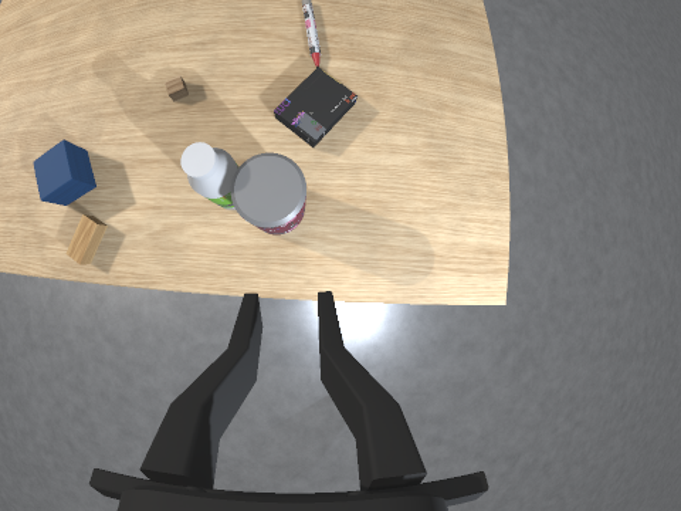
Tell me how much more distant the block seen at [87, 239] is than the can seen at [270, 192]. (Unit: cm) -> 6.6
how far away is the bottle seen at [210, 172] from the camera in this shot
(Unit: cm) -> 25.7
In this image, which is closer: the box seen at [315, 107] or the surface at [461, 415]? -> box seen at [315, 107]
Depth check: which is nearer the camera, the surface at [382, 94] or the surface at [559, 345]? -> surface at [382, 94]
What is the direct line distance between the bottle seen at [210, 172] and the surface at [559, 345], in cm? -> 152.5
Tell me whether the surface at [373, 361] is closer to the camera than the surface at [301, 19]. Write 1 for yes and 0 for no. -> 0
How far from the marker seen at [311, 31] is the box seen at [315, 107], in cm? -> 12.4
